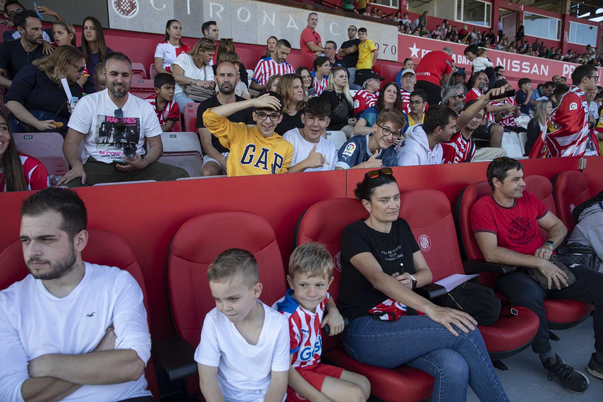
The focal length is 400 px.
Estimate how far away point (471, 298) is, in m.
2.00
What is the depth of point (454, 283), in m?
2.32
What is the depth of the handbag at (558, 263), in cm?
240.0
